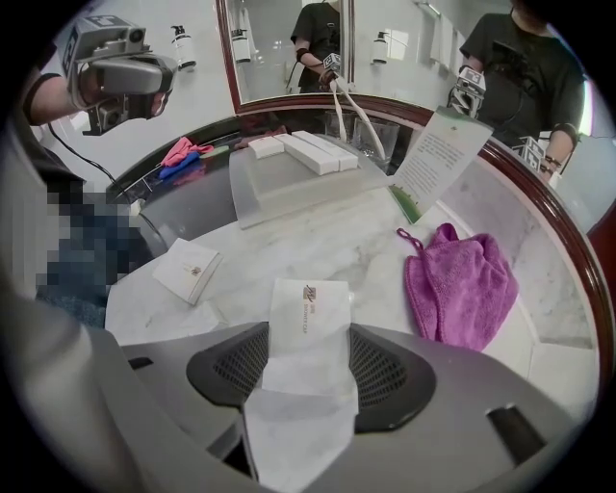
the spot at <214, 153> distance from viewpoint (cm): 39.8
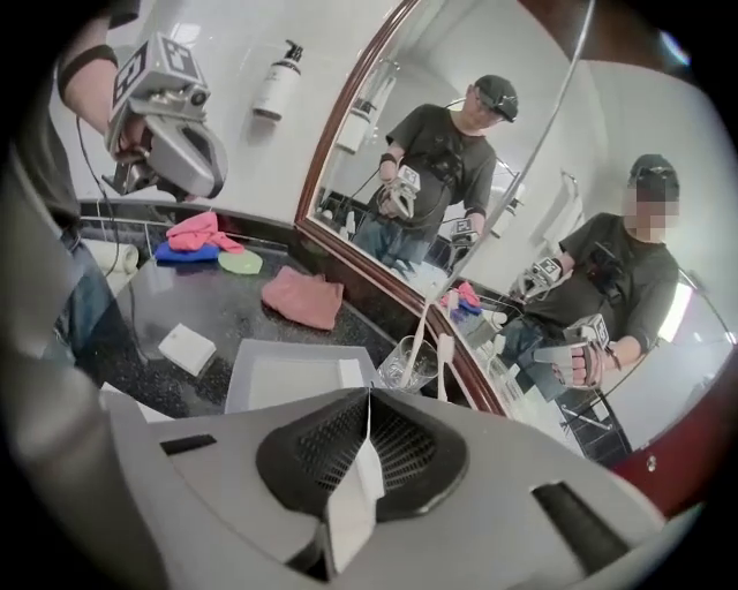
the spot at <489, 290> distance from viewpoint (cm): 90.3
